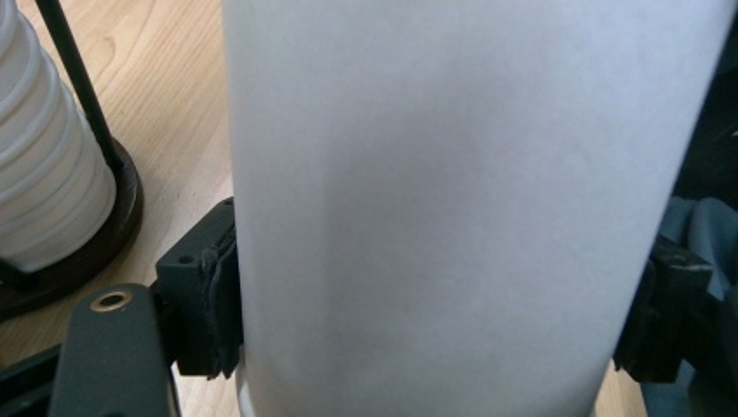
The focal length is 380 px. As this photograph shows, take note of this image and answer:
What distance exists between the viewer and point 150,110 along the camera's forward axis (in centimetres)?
22.7

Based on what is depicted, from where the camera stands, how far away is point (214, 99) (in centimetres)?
24.2

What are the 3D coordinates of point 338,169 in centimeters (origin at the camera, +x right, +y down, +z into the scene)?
(-0.4, -0.5, 4.6)

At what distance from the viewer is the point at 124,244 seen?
177mm

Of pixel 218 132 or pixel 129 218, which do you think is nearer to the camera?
pixel 129 218

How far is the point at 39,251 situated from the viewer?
0.15 meters

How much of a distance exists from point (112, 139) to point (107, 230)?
0.04 metres

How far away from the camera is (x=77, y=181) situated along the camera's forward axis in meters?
0.15

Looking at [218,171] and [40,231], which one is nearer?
[40,231]

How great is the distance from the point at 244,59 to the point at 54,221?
146mm

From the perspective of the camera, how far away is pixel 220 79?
253mm

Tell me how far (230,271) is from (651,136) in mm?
70

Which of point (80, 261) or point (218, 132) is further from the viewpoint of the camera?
point (218, 132)

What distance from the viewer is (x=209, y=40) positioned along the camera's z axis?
0.890 feet

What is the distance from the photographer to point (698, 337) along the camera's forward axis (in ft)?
0.20

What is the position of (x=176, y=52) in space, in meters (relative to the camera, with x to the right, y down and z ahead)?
(-0.132, -0.107, 0.258)

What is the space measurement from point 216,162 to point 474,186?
0.20 metres

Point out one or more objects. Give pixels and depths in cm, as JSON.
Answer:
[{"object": "stacked cups", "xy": [44, 157], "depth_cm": 13.1}]
